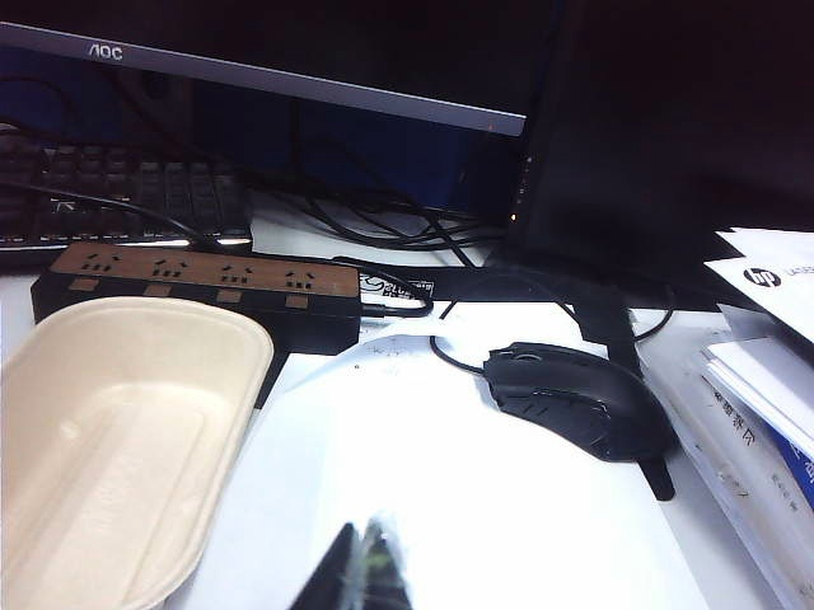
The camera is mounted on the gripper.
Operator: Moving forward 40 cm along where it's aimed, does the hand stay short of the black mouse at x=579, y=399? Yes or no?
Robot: no
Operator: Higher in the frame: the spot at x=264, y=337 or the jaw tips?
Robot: the spot at x=264, y=337
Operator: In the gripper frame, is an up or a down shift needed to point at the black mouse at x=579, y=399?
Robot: down
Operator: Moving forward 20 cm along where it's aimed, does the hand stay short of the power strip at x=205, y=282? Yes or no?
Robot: yes
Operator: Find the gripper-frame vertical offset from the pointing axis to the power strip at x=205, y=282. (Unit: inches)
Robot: 4.0 down
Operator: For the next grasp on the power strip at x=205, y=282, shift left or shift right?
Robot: left
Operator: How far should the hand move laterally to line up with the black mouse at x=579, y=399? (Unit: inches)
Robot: 4.0 to the right
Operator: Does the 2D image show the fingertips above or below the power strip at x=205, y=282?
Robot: below
